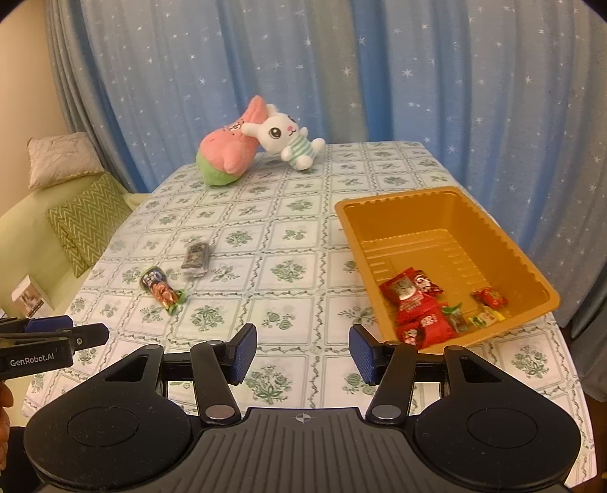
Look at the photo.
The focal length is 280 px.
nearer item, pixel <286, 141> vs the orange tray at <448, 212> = The orange tray at <448, 212>.
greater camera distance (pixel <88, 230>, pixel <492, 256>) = Pixel <88, 230>.
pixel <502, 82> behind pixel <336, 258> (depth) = 13.0cm.
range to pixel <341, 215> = 38.1cm.
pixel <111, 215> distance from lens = 111.3cm.
